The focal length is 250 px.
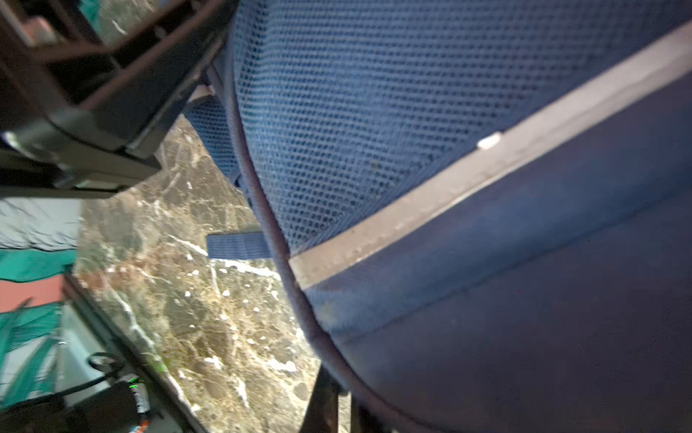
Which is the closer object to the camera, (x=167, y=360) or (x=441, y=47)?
(x=441, y=47)

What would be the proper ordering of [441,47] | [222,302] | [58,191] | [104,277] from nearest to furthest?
1. [441,47]
2. [58,191]
3. [222,302]
4. [104,277]

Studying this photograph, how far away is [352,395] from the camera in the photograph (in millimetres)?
64

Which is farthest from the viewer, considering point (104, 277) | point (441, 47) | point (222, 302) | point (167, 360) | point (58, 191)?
point (104, 277)

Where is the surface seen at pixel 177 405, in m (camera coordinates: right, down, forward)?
(-0.219, 0.230, 0.308)

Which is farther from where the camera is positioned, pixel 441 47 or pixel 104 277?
pixel 104 277

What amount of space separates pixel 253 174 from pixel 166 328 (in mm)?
356

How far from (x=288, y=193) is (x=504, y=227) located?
52 mm

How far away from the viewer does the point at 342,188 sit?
63mm

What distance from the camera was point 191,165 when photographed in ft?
0.939

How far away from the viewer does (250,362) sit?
0.822 ft

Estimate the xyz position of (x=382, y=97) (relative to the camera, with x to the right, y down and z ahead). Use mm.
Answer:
(8, -26, 58)

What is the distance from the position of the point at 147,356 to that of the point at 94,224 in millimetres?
231

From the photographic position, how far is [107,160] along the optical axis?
0.074 meters

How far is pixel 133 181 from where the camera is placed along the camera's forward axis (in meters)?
0.101

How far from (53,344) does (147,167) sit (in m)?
0.697

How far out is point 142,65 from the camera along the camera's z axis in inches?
2.55

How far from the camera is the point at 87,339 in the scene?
0.421 m

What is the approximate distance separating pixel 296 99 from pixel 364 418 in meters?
0.079

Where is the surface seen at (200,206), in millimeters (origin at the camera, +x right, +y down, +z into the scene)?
(-168, -11, 280)

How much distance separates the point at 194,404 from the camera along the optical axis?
293 mm

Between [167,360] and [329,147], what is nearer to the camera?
[329,147]

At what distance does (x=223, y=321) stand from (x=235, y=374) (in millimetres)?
55
